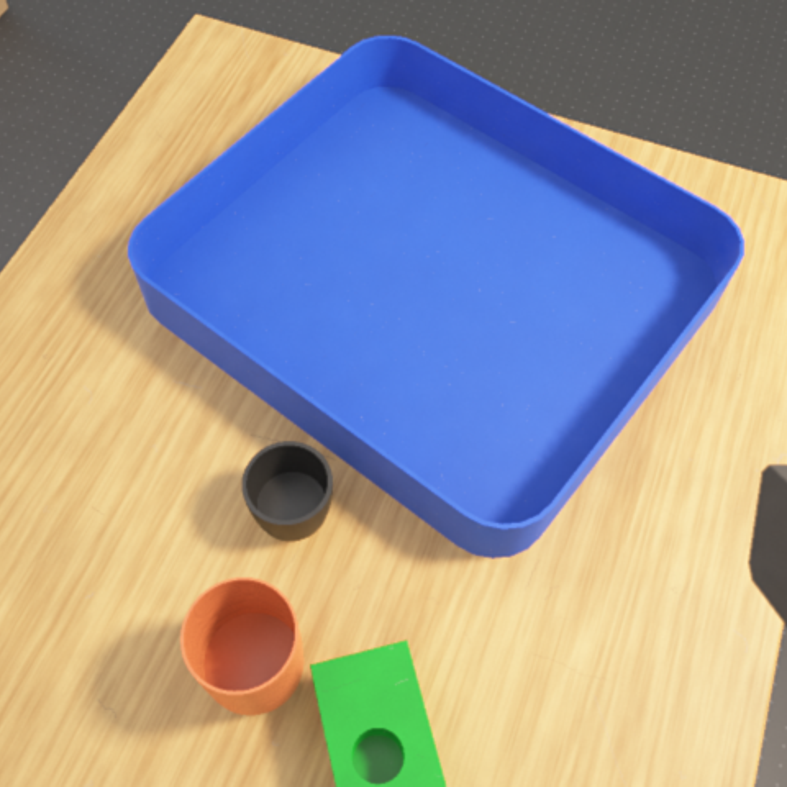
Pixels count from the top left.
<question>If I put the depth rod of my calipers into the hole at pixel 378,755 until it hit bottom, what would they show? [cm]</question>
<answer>2.1 centimeters</answer>
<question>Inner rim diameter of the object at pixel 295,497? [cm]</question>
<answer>4.4 centimeters</answer>
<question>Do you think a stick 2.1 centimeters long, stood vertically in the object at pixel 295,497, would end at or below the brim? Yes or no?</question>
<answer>Yes</answer>
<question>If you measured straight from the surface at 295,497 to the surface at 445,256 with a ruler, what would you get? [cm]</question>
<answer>19.6 centimeters</answer>
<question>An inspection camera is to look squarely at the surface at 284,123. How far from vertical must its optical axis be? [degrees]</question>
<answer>90 deg</answer>
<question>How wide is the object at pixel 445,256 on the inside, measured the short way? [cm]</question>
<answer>26.0 centimeters</answer>
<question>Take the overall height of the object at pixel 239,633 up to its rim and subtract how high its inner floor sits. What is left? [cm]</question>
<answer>5.3 centimeters</answer>
